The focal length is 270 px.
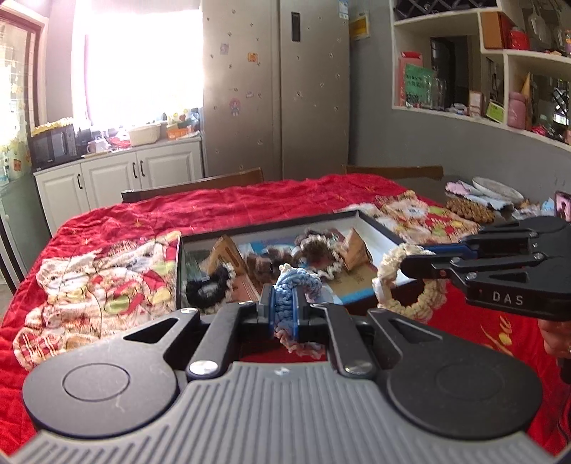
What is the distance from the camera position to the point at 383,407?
45 millimetres

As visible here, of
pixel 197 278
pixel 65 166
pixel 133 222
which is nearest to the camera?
pixel 197 278

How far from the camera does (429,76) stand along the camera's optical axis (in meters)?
1.05

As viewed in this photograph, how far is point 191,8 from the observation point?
1.56 meters

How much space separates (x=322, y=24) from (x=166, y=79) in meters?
1.31

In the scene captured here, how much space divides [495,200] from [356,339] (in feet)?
2.86

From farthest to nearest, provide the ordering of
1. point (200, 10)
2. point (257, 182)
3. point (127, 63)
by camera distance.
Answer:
point (127, 63) → point (200, 10) → point (257, 182)

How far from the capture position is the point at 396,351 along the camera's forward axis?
66mm

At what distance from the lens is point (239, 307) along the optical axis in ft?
0.34

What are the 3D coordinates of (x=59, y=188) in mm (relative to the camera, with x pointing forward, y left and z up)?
(1421, 1636, 279)

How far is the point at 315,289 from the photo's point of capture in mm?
160

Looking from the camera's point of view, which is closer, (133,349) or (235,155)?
(133,349)

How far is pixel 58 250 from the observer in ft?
1.32

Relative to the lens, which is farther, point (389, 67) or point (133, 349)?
point (389, 67)

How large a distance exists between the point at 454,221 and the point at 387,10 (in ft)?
4.59

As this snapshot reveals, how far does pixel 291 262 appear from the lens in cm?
34.8

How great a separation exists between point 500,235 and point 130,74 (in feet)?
8.01

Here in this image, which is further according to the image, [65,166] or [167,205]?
[65,166]

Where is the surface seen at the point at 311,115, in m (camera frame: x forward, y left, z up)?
(1.502, -0.173, 0.674)

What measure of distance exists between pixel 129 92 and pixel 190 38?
68.1cm

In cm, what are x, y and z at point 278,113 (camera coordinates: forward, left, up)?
(143.6, 2.8, 65.3)

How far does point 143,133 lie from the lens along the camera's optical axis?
5.262 feet

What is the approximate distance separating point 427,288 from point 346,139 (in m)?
1.59
